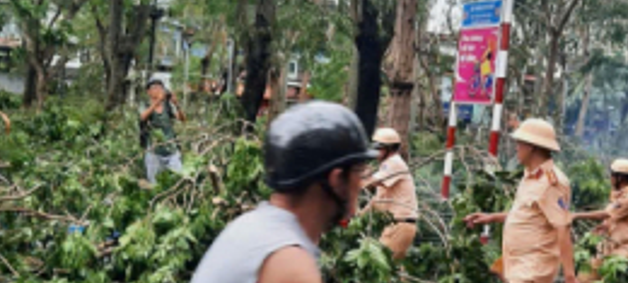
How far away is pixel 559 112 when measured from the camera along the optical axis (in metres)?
34.9

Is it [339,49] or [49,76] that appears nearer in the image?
[339,49]

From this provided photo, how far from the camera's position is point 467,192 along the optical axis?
8.56 meters

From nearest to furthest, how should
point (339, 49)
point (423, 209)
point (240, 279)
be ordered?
point (240, 279), point (423, 209), point (339, 49)

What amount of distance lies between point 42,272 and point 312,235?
6411 mm

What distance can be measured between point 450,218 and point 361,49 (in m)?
6.42

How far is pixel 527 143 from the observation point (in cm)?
604

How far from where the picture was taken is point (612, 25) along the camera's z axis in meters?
35.2

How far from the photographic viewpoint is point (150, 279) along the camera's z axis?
6.94 meters

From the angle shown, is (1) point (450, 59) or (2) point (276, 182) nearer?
(2) point (276, 182)

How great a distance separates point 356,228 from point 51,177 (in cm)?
321

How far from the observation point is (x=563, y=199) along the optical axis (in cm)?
623

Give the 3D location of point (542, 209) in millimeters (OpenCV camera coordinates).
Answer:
(1333, 394, 6038)

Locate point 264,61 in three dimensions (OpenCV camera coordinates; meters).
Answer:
(-0.86, -1.40, 18.71)

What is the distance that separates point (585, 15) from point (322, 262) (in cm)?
2911

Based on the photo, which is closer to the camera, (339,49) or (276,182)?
(276,182)

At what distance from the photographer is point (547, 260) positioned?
20.0ft

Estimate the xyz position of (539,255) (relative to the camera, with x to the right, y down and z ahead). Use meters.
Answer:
(1.34, 0.67, 6.11)

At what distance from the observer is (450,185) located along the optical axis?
32.0 ft

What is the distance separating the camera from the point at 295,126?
92.3 inches

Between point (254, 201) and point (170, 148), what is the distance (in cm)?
295

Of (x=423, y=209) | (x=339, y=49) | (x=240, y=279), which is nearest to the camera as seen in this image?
(x=240, y=279)

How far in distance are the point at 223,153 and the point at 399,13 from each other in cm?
550
